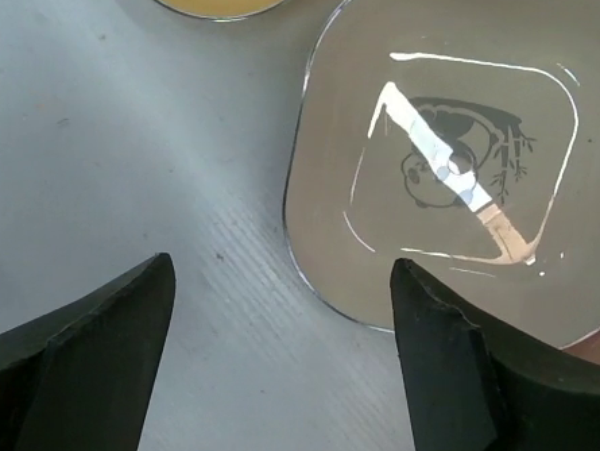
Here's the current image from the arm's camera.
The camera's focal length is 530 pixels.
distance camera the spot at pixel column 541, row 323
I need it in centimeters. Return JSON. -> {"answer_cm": 24.5}
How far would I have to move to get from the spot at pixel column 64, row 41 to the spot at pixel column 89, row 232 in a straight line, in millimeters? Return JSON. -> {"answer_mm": 92}
